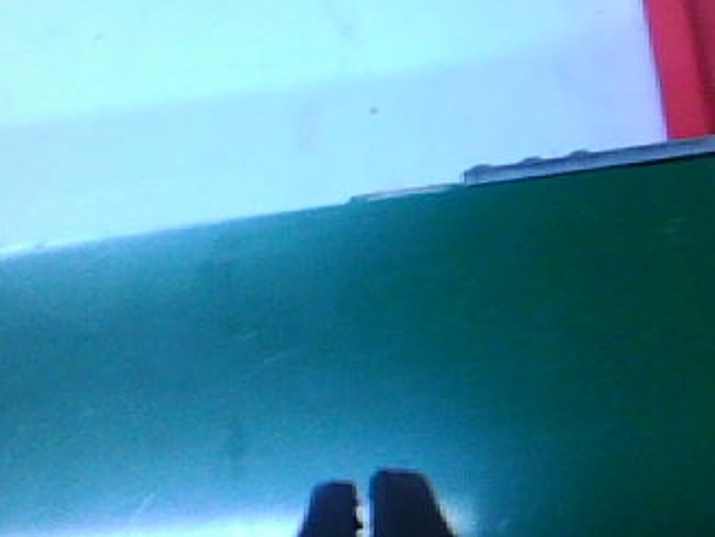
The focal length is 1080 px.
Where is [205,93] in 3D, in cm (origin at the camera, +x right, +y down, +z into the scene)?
(-5.6, -6.4, 39.9)

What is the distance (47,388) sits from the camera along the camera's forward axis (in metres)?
0.302

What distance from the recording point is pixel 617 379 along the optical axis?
28.6 cm

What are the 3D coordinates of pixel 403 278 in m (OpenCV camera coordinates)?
(0.013, 0.003, 0.300)

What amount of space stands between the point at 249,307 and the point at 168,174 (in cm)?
10.7

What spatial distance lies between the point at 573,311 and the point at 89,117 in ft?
0.667

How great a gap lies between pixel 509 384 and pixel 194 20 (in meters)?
0.199

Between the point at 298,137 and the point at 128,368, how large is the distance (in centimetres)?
12.4

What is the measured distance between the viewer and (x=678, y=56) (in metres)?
0.351

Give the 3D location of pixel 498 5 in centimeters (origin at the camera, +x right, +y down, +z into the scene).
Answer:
(5.2, -9.6, 39.6)

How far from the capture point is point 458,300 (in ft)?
0.973

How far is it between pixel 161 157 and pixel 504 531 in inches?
7.55

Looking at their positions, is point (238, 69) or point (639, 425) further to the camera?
point (238, 69)

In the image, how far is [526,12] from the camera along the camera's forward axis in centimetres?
39.5

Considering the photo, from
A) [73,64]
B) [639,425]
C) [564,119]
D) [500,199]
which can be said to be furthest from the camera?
[73,64]

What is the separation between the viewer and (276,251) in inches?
12.04

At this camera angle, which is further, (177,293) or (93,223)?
(93,223)

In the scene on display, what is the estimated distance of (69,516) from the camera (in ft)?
0.960

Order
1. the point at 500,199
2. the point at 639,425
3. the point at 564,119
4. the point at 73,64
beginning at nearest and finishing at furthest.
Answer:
the point at 639,425, the point at 500,199, the point at 564,119, the point at 73,64

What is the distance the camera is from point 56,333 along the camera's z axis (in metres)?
0.306

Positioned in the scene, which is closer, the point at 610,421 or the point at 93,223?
the point at 610,421

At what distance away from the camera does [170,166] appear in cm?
39.3

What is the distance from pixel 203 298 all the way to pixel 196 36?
0.460ft
